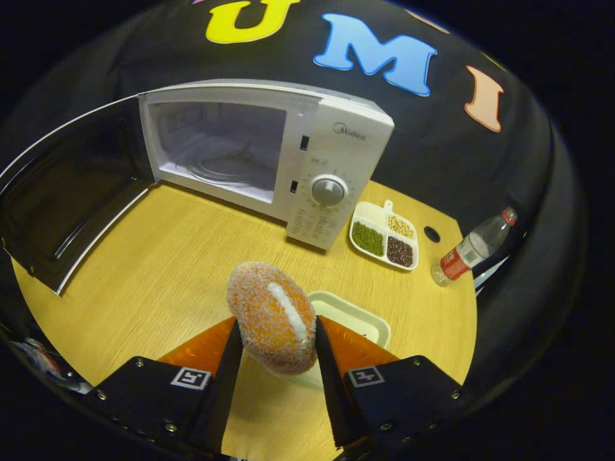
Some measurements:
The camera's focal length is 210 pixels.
What's the distance from my viewpoint to the pale tray at (355, 317)? Use a full sentence.
Answer: The camera is separated from the pale tray at (355, 317) by 0.280 meters.
What's the distance from my viewpoint to the round orange sugar-coated bun at (266, 300)? Use a full sentence.
Answer: The camera is separated from the round orange sugar-coated bun at (266, 300) by 0.120 meters.
What's the distance from my viewpoint to the spot at (417, 156)? Use a full sentence.
Answer: The camera is separated from the spot at (417, 156) by 0.556 meters.
What's the distance from my viewpoint to the spot at (219, 264)? Use a full sentence.
Answer: The camera is separated from the spot at (219, 264) by 0.288 meters.
What's the distance from my viewpoint to the spot at (400, 276)? Use a full sentence.
Answer: The camera is separated from the spot at (400, 276) by 0.359 meters.
What's the distance from my viewpoint to the spot at (246, 303)? Use a full sentence.
Answer: The camera is separated from the spot at (246, 303) by 0.120 meters.
How far are the round orange sugar-coated bun at (266, 300) and the pale tray at (355, 317) from each other? Reply in plain English.
Answer: Straight-line distance, the round orange sugar-coated bun at (266, 300) to the pale tray at (355, 317): 0.215 meters.
How far away from the viewer does the spot at (375, 278) sit? Use a full sentence.
Answer: From the viewpoint of this photo, the spot at (375, 278) is 0.344 meters away.
